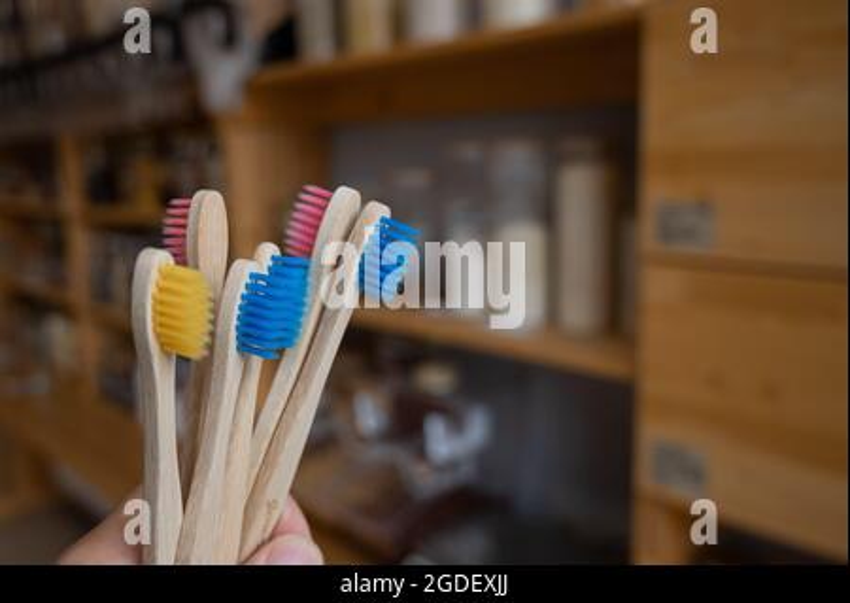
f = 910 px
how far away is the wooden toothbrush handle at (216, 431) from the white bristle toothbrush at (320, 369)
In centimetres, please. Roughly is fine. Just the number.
4
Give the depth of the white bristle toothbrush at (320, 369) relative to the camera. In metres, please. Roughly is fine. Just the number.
0.28
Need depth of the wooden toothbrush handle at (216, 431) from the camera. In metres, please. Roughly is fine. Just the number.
0.28
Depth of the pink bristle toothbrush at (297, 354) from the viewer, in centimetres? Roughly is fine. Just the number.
28
